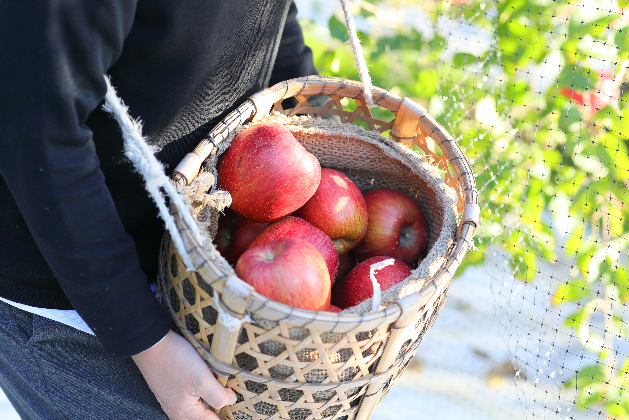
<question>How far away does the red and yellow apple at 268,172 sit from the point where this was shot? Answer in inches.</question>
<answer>It's roughly 21.0 inches from the lens.</answer>
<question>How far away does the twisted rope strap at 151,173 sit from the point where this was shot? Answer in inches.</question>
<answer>It's roughly 16.7 inches from the lens.</answer>
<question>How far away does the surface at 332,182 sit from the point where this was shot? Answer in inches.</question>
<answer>It's roughly 23.6 inches from the lens.</answer>
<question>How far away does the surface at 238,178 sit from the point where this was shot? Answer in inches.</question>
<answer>It's roughly 21.2 inches from the lens.</answer>
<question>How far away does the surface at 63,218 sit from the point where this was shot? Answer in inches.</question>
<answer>It's roughly 16.1 inches from the lens.</answer>
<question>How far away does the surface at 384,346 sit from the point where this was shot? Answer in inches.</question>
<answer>It's roughly 18.6 inches from the lens.</answer>
